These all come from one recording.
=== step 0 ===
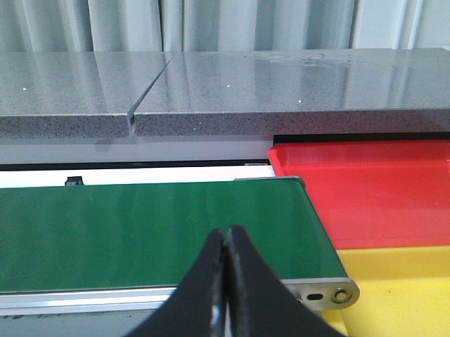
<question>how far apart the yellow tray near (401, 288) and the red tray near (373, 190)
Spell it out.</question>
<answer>Nineteen centimetres</answer>
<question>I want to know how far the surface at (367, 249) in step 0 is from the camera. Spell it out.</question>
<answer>Thirty-four centimetres</answer>
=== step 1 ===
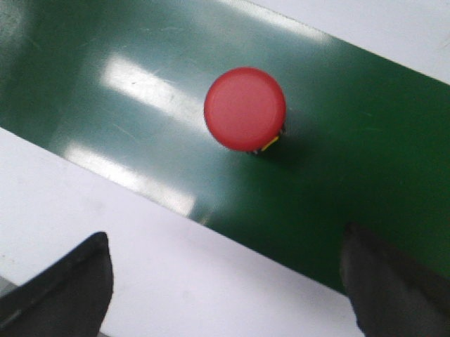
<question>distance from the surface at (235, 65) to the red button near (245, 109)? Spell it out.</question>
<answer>Twelve centimetres</answer>
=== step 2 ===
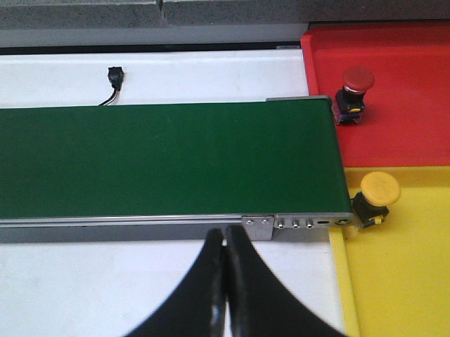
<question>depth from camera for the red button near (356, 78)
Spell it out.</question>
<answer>Forty-two centimetres</answer>
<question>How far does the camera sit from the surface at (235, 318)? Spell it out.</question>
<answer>Eight centimetres</answer>
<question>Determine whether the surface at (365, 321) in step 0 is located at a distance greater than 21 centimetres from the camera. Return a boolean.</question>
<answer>True</answer>
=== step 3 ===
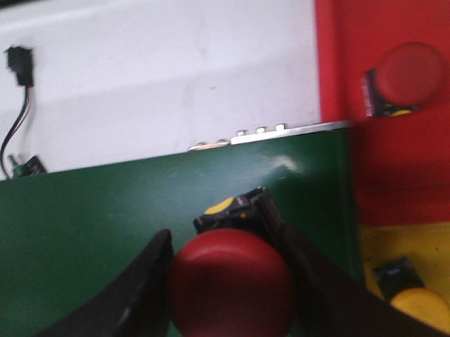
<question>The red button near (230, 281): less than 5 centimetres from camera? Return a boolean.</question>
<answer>False</answer>
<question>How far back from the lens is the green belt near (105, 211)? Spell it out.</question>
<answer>Twenty-six centimetres</answer>
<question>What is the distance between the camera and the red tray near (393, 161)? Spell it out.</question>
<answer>Twenty-eight centimetres</answer>
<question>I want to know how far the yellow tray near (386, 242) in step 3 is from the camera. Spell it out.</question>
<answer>Twenty-eight centimetres</answer>
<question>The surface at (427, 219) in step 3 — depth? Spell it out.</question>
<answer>Twenty-five centimetres</answer>
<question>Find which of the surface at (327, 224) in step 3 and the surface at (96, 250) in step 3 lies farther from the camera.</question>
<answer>The surface at (96, 250) in step 3</answer>
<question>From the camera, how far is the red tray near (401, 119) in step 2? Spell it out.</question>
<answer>Forty-eight centimetres</answer>
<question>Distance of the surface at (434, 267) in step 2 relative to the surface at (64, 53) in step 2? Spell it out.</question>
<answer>Sixty-two centimetres</answer>
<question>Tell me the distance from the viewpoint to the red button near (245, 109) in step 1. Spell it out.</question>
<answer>Twelve centimetres</answer>
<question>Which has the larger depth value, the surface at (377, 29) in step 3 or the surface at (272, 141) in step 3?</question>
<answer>The surface at (377, 29) in step 3</answer>
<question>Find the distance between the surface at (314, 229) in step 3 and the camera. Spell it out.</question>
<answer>Twenty-three centimetres</answer>
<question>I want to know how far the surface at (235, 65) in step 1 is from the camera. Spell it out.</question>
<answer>Twenty-three centimetres</answer>
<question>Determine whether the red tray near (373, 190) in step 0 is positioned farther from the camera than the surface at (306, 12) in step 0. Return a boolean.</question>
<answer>False</answer>
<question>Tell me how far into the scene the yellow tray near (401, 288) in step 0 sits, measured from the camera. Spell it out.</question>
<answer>Thirty-three centimetres</answer>
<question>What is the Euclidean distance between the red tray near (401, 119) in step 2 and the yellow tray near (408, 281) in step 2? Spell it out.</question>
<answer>Twenty-two centimetres</answer>
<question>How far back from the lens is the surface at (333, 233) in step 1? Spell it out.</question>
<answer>Twenty-three centimetres</answer>
